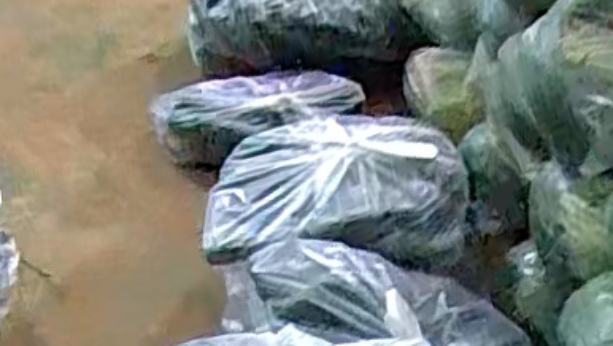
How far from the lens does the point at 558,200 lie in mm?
993

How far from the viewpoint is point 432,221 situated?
39.47 inches

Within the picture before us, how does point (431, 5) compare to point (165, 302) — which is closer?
point (165, 302)

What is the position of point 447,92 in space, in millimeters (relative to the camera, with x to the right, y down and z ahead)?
(230, -131, 1440)

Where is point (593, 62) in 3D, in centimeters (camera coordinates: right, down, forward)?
(28.7, -11.0, 88.1)

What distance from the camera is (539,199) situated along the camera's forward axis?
1069 mm

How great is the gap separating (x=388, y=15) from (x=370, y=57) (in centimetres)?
9.2

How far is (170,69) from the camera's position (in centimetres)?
155.1

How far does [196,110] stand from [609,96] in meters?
0.644

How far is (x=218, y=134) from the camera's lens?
133.5cm

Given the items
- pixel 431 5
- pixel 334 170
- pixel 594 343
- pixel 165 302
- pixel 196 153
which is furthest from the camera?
pixel 431 5

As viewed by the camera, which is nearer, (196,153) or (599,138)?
(599,138)

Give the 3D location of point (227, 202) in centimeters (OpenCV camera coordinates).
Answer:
(-9.6, 3.6, 107.2)

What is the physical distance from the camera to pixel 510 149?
1.243 meters

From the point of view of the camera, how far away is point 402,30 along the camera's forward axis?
1.616 meters

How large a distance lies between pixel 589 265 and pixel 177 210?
601 millimetres

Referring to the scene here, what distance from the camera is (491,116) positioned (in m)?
1.253

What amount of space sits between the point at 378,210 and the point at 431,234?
65 millimetres

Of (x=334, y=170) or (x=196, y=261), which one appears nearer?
(x=334, y=170)

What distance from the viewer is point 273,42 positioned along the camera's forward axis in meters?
1.519

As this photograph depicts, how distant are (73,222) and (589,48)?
754 millimetres

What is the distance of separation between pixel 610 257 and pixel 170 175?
0.687 meters

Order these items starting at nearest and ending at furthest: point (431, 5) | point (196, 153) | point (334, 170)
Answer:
1. point (334, 170)
2. point (196, 153)
3. point (431, 5)
